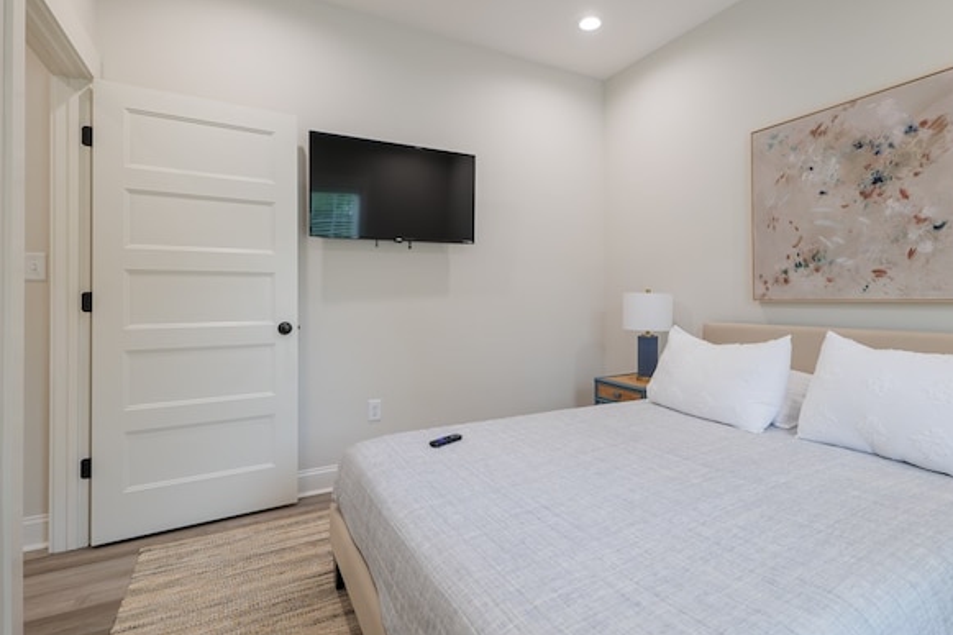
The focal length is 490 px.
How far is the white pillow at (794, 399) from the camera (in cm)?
209.4
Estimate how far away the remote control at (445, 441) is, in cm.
180.9
